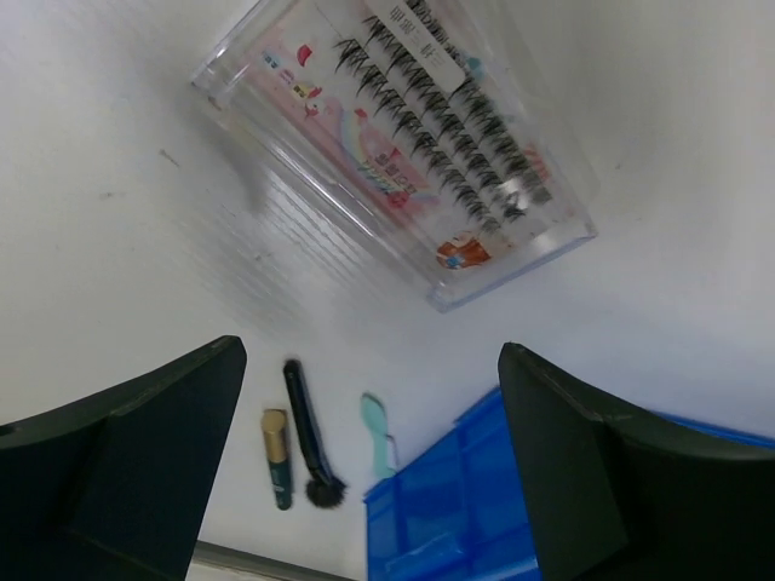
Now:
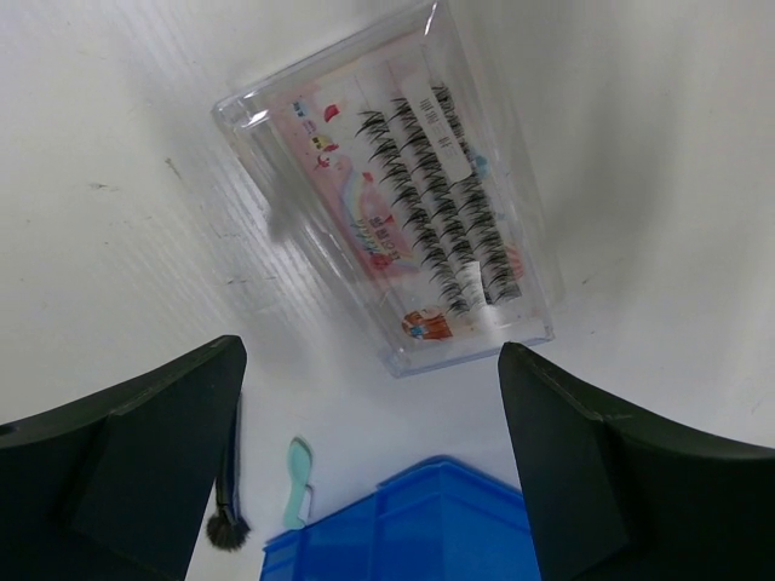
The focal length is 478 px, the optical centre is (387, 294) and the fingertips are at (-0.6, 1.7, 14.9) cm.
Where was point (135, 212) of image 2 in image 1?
[148, 212]
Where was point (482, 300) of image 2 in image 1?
[512, 213]
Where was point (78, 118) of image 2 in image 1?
[64, 132]
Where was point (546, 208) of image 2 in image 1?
[556, 96]
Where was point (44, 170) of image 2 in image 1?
[52, 192]
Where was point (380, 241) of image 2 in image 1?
[392, 177]
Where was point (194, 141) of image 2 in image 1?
[179, 123]
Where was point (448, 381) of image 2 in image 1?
[498, 304]
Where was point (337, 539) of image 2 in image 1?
[428, 479]
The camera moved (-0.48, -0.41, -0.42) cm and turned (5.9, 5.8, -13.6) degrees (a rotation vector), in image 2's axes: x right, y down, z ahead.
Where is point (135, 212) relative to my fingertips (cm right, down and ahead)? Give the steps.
In image 1: (148, 212)
Lens distortion: small
With the camera's turn undone = (148, 212) rotated by (-5.9, -5.8, 13.6) degrees = (112, 197)
Shift in x = 112 - 135 = -23 px
Pixels from centre = 112 - 387 = -275 px
Depth = (focal length * move right - pixels from centre * move ahead) / shift = (478 * (-0.48) - (-275) * (-0.42)) / (-23) = (-229.44 - 115.5) / (-23) = -344.94 / (-23) = 15.0 cm
Right of the camera = (x - centre x) * depth / focal length = (135 - 387) * 15.0 / 478 = -7.9 cm
Down from the camera = (y - centre y) * depth / focal length = (212 - 294) * 15.0 / 478 = -2.6 cm
From the fingertips = (right, down, depth) - fingertips = (-7.9, -2.6, 15.0) - (-0.6, 1.7, 14.9) = (-7.3, -4.3, 0.1) cm
Between the fingers? no
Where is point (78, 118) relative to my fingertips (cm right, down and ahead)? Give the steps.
In image 1: (64, 132)
Lens distortion: small
With the camera's turn undone = (64, 132) rotated by (-5.9, -5.8, 13.6) degrees = (48, 97)
Shift in x = 48 - 78 = -30 px
Pixels from centre = 48 - 387 = -339 px
Depth = (focal length * move right - pixels from centre * move ahead) / shift = (478 * (-0.48) - (-339) * (-0.42)) / (-30) = (-229.44 - 142.38) / (-30) = -371.82 / (-30) = 12.4 cm
Right of the camera ≈ -8.2 cm
Down from the camera ≈ -4.7 cm
From the fingertips = (right, down, depth) - fingertips = (-8.2, -4.7, 12.4) - (-0.6, 1.7, 14.9) = (-7.6, -6.4, -2.5) cm
Between the fingers? no
